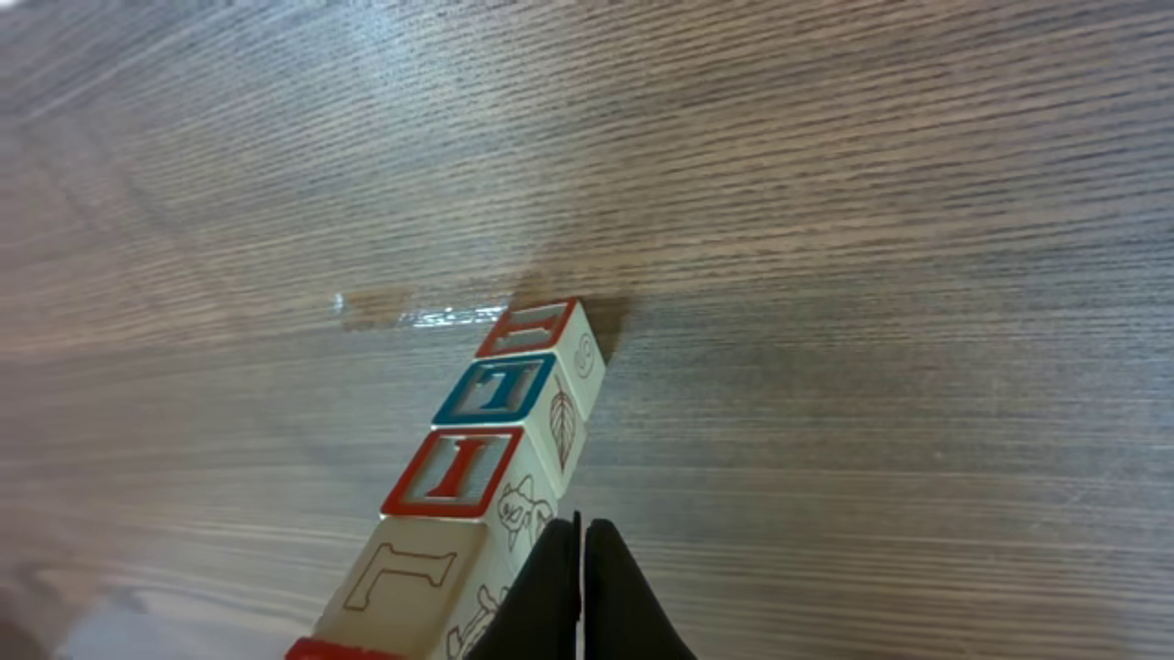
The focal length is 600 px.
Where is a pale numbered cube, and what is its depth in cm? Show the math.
Pixel: (540, 329)
Endpoints: (503, 314), (604, 373)
Apparent size = sqrt((604 - 503)**2 + (373 - 314)**2) = 117 px
True size ~ 4.0 cm
Distance = focal length * true size / apparent size = 600 * 4.0 / 117 = 20.5 cm
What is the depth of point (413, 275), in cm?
21.3
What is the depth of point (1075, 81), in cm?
13.0
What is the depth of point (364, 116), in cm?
18.2
